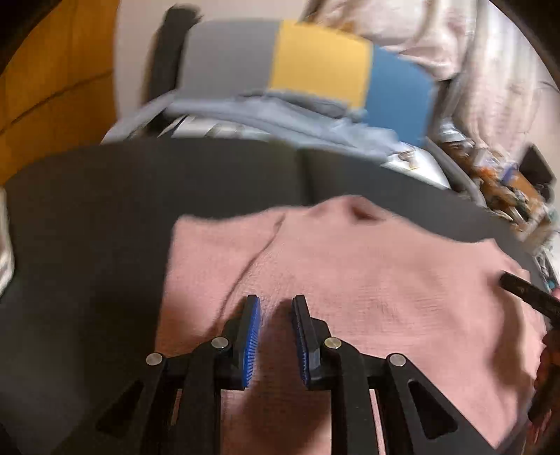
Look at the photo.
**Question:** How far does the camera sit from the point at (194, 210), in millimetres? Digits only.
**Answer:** 210

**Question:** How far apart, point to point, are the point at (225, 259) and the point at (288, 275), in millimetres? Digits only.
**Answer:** 44

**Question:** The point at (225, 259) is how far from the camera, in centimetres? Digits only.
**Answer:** 14.2

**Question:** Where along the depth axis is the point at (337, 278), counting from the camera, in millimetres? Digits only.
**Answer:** 133

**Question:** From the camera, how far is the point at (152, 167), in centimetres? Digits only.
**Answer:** 25.0

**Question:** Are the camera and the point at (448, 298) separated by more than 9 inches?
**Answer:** no

